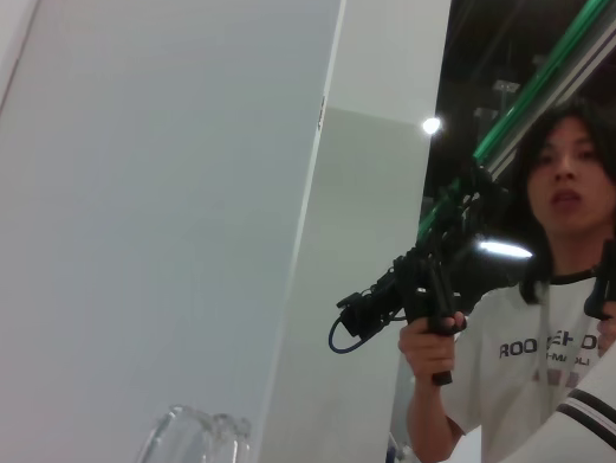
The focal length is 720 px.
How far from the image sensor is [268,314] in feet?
2.72

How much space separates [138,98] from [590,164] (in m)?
0.63

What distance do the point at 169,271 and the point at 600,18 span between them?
2665 millimetres

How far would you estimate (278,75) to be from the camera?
93.1 cm

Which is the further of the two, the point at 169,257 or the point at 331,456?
the point at 331,456

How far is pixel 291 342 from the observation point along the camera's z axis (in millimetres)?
1778

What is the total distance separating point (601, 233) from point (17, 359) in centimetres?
79.1

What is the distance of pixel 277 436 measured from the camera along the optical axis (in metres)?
1.70

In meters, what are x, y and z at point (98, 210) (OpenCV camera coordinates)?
(-0.246, -0.025, 0.845)

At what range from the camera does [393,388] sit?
1.77 m

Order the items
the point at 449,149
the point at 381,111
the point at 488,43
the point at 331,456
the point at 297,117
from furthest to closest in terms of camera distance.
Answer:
the point at 449,149
the point at 488,43
the point at 381,111
the point at 331,456
the point at 297,117

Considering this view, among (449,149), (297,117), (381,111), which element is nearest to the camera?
(297,117)

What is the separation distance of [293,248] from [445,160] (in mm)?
4323

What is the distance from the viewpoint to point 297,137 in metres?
0.91

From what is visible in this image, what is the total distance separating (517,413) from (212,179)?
1.776ft

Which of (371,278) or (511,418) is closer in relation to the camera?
(511,418)

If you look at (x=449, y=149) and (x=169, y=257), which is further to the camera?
(x=449, y=149)

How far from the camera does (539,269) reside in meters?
1.10

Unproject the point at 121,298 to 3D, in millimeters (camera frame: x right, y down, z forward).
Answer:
(-213, 77, 815)

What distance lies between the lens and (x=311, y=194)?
1918mm

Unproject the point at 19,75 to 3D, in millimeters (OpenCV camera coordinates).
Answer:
(-353, -191, 886)

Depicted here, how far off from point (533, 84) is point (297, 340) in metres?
2.27

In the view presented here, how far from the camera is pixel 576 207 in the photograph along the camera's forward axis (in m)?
1.04
